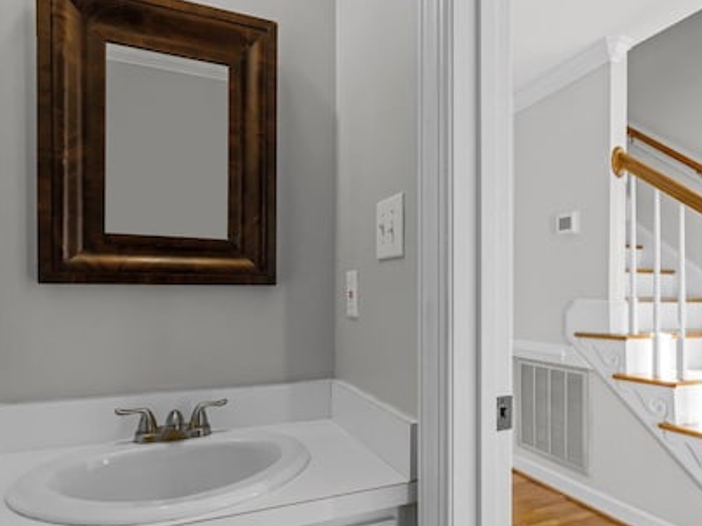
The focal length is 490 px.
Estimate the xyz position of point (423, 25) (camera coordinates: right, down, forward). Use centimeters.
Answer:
(13, -41, 86)

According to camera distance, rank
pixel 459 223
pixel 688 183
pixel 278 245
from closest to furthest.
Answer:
pixel 459 223 → pixel 278 245 → pixel 688 183

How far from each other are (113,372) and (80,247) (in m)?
0.30

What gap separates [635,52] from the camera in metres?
3.13

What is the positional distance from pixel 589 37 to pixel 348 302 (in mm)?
2199

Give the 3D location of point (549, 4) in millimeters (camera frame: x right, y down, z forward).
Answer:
(927, -1191, 2279)

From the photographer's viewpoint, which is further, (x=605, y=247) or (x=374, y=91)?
(x=605, y=247)

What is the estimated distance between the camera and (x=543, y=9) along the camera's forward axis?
233 cm

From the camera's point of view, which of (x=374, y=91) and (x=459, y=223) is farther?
(x=374, y=91)

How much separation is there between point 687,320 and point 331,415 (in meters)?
2.48

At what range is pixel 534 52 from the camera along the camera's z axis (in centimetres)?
270

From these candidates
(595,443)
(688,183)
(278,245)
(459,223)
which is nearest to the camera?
(459,223)

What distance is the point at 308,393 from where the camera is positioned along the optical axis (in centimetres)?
133

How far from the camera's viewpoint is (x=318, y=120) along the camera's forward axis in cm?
141

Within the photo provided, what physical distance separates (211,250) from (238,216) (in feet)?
0.37

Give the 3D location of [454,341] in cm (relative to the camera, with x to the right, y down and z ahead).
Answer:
(17, 13, 78)

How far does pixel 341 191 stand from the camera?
4.38 ft

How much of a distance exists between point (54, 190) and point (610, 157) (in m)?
2.44

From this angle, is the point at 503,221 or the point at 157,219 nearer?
the point at 503,221

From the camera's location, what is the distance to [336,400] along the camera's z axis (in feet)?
4.28

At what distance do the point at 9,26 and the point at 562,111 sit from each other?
2.60 m

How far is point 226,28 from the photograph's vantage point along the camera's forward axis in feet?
4.36

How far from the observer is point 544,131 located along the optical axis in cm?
295
